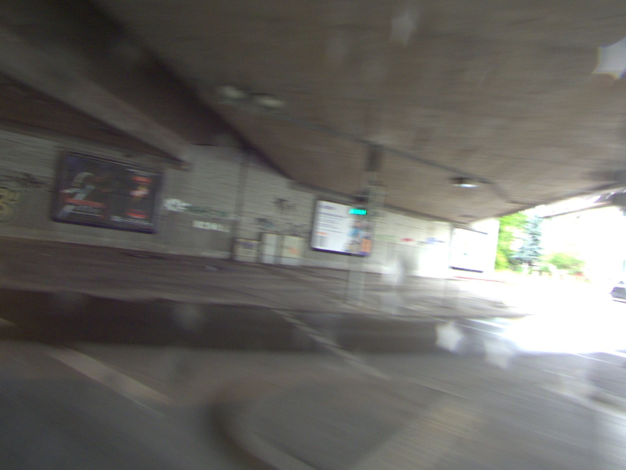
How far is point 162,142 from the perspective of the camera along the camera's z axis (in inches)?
631

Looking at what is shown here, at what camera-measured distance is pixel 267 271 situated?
15.3 metres

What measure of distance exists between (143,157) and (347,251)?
11203mm

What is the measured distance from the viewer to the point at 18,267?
29.2 ft

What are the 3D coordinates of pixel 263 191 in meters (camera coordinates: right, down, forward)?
(-2.50, -2.09, 19.69)

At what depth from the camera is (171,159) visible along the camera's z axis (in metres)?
17.8

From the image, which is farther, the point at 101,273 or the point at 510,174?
the point at 510,174

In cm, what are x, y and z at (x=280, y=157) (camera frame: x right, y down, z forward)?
(-119, -282, 1475)

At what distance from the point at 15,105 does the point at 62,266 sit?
19.8ft

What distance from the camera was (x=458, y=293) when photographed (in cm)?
1503

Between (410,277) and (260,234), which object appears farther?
(410,277)

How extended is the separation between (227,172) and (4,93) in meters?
8.93

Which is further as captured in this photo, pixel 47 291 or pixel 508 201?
pixel 508 201

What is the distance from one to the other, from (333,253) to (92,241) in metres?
11.4

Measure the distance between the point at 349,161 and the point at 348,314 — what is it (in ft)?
20.0

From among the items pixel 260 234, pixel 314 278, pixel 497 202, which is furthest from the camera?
pixel 260 234

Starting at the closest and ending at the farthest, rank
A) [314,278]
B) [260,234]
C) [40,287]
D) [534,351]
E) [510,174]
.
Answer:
[534,351] < [40,287] < [510,174] < [314,278] < [260,234]

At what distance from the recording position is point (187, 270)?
12141 millimetres

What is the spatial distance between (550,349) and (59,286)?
32.1 feet

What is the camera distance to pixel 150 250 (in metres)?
17.5

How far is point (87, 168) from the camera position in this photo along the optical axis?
1632 centimetres

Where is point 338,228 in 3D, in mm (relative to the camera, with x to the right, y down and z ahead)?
(1442, -318, 21597)

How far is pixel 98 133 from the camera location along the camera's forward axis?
1464cm
